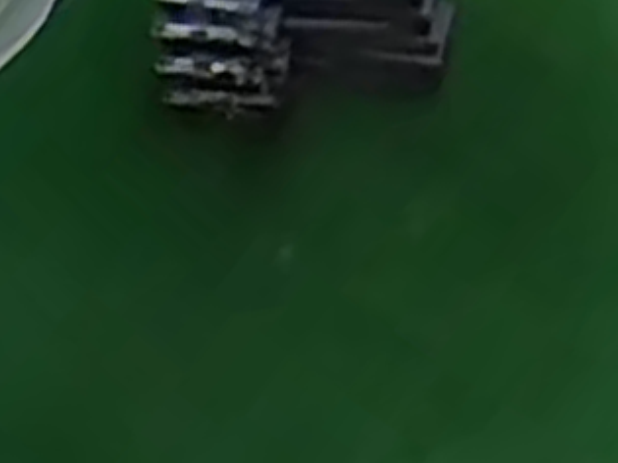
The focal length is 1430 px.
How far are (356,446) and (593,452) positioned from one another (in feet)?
0.207

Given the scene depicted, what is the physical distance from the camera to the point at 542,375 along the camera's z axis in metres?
0.410

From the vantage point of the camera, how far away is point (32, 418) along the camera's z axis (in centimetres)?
39.1

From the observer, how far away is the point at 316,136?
475 mm

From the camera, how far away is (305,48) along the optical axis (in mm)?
503

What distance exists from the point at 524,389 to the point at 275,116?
13.4 centimetres

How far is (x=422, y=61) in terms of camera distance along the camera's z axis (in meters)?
0.494

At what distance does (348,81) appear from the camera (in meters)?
0.496

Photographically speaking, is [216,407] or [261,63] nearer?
[216,407]

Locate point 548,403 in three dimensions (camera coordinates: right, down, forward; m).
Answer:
(0.065, 0.047, 0.403)

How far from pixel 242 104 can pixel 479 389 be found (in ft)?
0.451

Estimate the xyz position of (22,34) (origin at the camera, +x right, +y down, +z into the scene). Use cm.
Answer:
(-10.8, -7.5, 53.3)

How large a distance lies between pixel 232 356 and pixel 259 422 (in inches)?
1.02

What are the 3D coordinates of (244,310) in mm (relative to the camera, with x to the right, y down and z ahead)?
(-19, 24, 425)

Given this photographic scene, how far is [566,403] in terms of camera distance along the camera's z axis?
405 millimetres

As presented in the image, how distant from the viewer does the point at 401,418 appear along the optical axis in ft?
1.287

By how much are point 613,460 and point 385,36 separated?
17.3cm

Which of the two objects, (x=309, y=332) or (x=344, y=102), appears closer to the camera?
(x=309, y=332)

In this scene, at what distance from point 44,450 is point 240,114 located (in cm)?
15.5

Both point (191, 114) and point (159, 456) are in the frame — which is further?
point (191, 114)

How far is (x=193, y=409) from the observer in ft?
1.307
